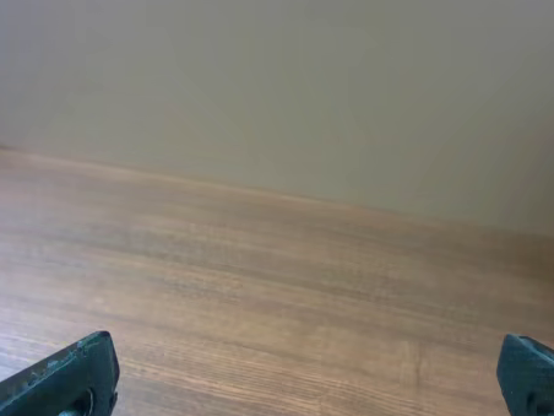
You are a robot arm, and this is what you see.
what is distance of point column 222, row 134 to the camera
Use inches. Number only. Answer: 24.8
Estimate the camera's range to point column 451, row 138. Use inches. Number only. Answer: 21.4
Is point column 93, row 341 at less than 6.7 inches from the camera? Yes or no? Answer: Yes.
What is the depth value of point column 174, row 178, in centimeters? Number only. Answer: 67.2
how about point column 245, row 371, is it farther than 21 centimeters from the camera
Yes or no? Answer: Yes.
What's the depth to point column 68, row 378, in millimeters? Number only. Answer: 80
